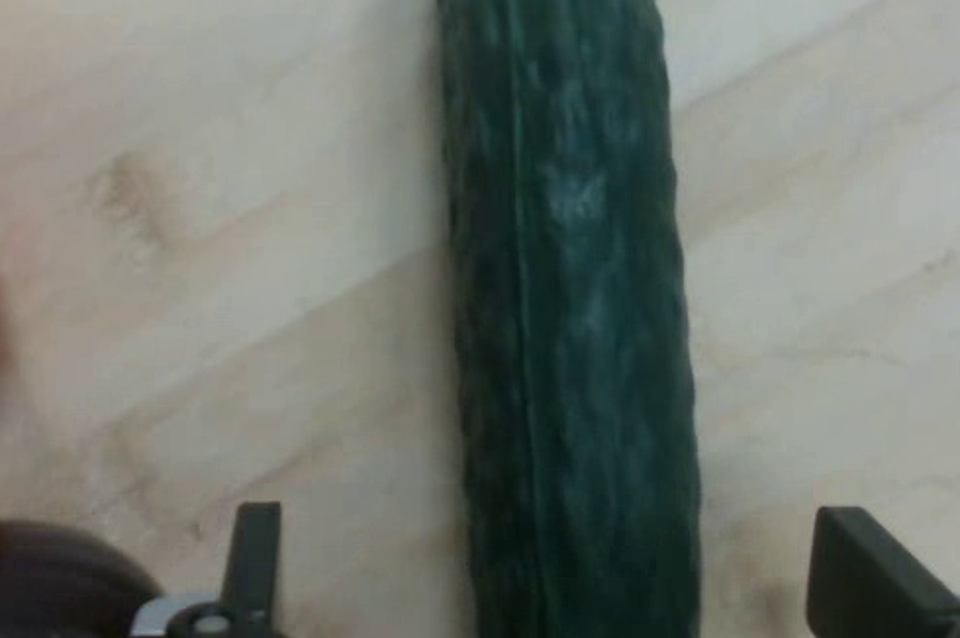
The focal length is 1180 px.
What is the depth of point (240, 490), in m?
0.227
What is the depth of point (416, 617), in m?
0.221
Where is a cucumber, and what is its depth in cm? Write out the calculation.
Position in the image: (567, 253)
Edge pixels: (454, 296), (683, 281)
Apparent size = √((683 − 454)² + (296 − 281)²) = 229 px
Actual size ≈ 3.8 cm
Depth = focal length × actual size / apparent size = 1180 × 3.8 / 229 = 19.6 cm
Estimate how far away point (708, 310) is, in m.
0.223
